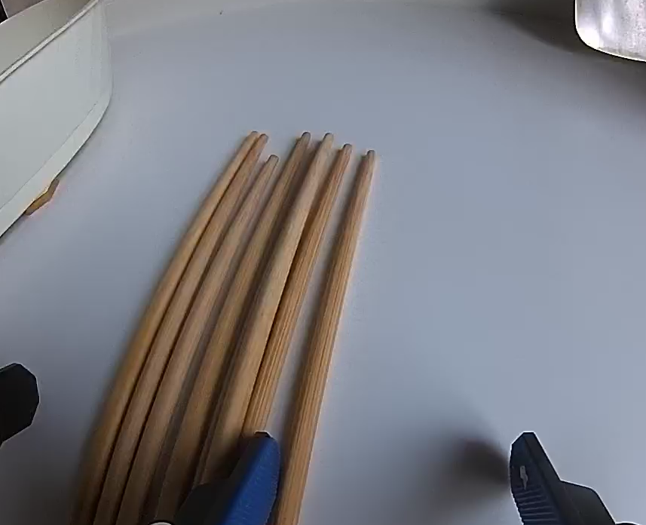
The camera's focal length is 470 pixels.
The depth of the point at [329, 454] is 0.122 m.
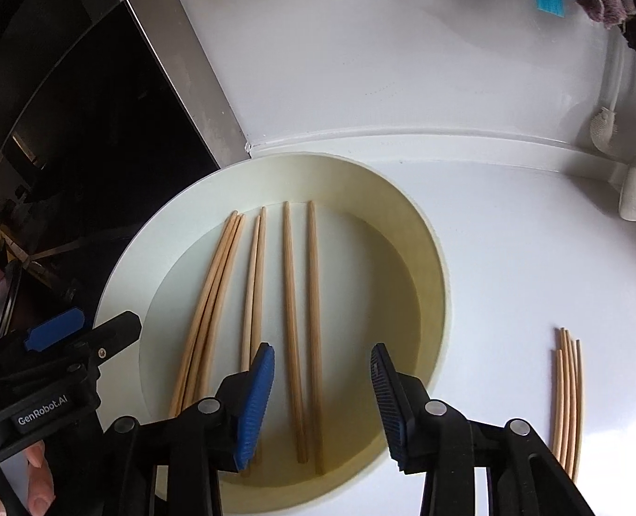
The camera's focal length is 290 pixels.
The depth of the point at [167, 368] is 0.218 m.
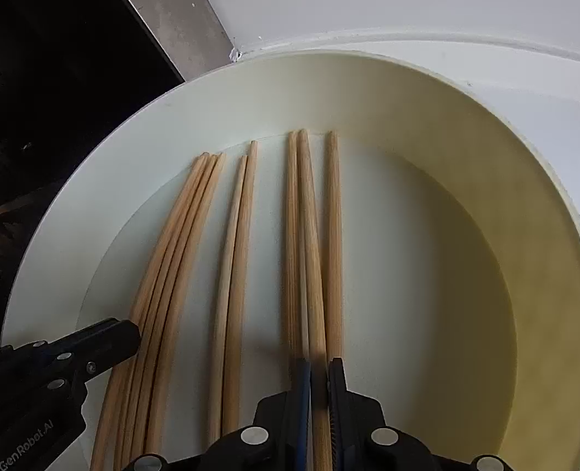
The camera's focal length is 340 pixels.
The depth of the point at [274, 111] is 0.197 m.
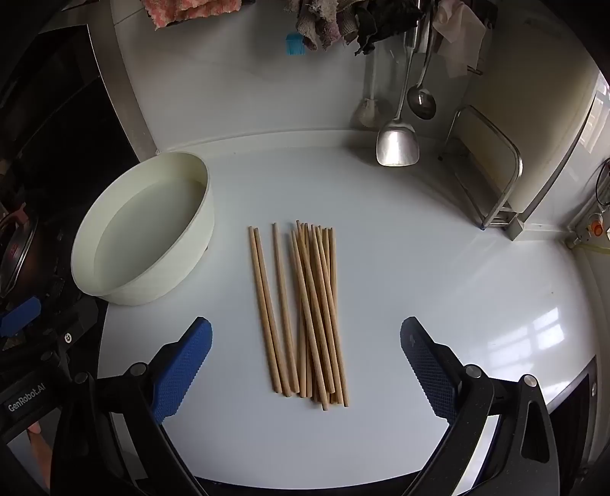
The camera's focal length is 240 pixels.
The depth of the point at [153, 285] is 0.246 m.
